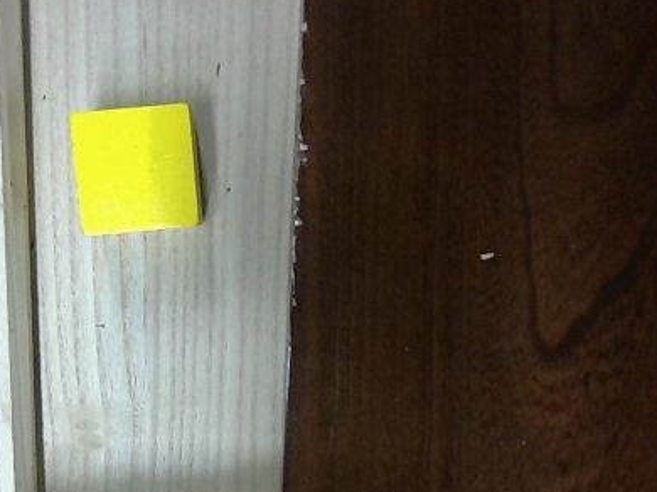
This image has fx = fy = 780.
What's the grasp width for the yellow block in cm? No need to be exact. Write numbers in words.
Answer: five centimetres
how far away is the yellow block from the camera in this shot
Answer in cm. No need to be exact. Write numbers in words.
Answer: thirty-two centimetres
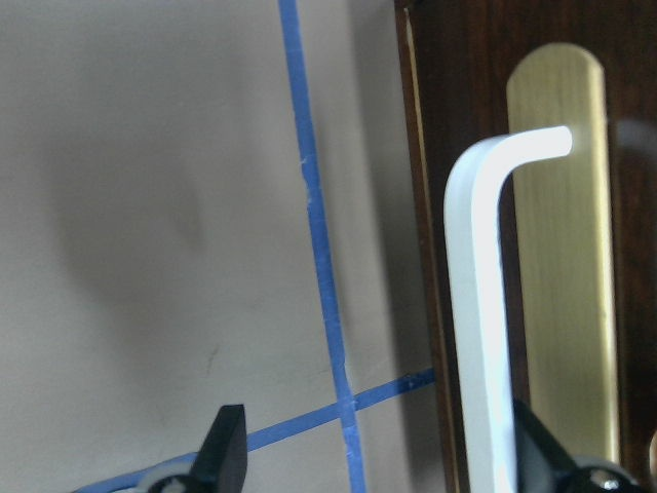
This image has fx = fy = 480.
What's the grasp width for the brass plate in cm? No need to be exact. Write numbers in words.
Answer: three centimetres
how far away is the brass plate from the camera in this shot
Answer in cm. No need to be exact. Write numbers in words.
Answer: sixteen centimetres
